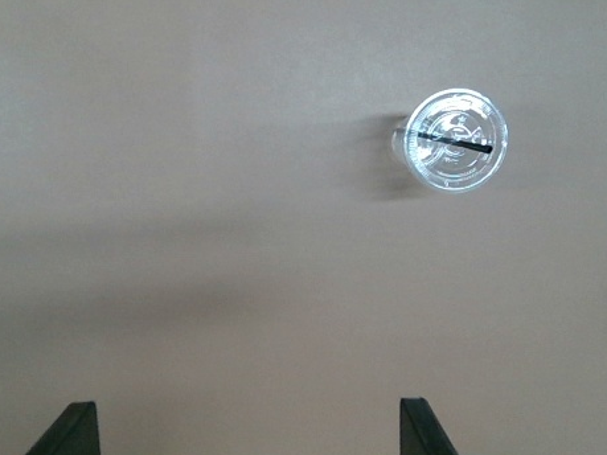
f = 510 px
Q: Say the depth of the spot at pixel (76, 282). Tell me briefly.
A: Maybe 24.9 inches.
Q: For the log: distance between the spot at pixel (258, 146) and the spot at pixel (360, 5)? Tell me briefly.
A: 7.9 inches or so.
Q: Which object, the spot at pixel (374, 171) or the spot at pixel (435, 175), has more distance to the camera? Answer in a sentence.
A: The spot at pixel (374, 171) is further.
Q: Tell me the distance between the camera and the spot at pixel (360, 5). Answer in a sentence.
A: That's 23.4 inches.
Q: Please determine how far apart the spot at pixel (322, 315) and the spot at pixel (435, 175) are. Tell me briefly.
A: Approximately 9.9 inches.
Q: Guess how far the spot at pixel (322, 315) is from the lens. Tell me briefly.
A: Around 25.8 inches.
